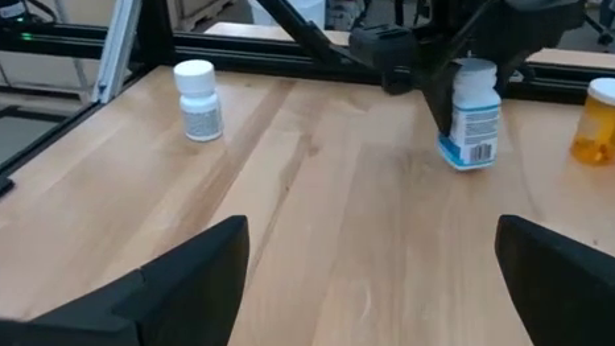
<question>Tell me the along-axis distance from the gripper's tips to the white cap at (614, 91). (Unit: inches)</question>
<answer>roughly 10 in</answer>
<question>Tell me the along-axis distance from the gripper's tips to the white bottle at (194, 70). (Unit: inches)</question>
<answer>roughly 11 in</answer>
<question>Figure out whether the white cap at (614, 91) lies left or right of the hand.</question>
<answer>right</answer>
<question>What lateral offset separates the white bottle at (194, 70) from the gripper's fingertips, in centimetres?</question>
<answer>left: 13 cm</answer>
